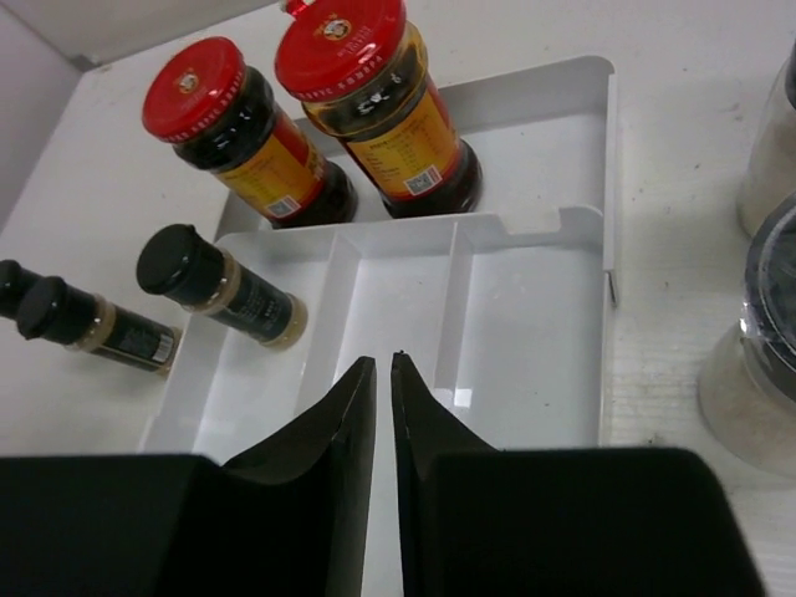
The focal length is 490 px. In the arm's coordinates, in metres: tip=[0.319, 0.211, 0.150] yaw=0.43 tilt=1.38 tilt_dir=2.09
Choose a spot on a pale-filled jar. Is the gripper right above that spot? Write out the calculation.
Pale-filled jar: at (771, 137)
Where the gripper would land: (498, 444)
Offset right in the picture ~ 0.138 m
Offset up in the picture ~ 0.090 m
Picture right, in the arm's axes = (cos(yaw), sin(yaw)) = (cos(0.43), sin(0.43)) = (0.909, 0.417)
Picture up, in the arm's axes = (-sin(yaw), cos(yaw)) = (-0.417, 0.909)
Move = offset right * picture right + offset up * picture up = 0.138 * (0.909, 0.417) + 0.090 * (-0.417, 0.909) = (0.088, 0.139) m
Goal = tip + move = (0.319, 0.211) + (0.088, 0.139) = (0.407, 0.350) m
Distance to move = sqrt(0.088**2 + 0.139**2) = 0.165 m
Lined up (within 0.02 m)? 0.165 >= 0.02, so no
